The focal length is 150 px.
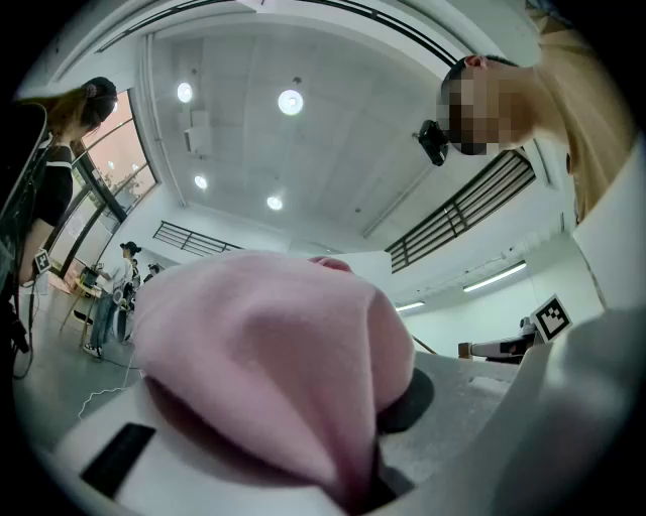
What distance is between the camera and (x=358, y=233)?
20.320 feet

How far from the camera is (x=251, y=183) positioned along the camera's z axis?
14.801 ft

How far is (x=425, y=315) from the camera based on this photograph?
2.915 m

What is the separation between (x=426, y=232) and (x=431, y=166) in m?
2.459

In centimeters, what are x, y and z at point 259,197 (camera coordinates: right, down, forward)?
(-216.4, -219.8, 491.7)

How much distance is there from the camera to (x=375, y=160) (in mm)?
3737

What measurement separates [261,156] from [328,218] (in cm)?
311.9

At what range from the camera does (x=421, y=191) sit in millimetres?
4036

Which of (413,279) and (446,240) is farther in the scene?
(413,279)

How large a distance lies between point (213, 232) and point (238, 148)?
2.859m

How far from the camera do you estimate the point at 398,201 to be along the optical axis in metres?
4.508

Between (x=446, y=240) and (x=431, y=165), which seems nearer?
(x=446, y=240)

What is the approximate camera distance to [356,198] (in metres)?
4.852

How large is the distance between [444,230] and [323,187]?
369.5 centimetres

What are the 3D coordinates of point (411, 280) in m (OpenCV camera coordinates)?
(1.669, 0.396, 2.594)

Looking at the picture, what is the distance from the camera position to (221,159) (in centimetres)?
373.6

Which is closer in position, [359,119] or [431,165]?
[359,119]
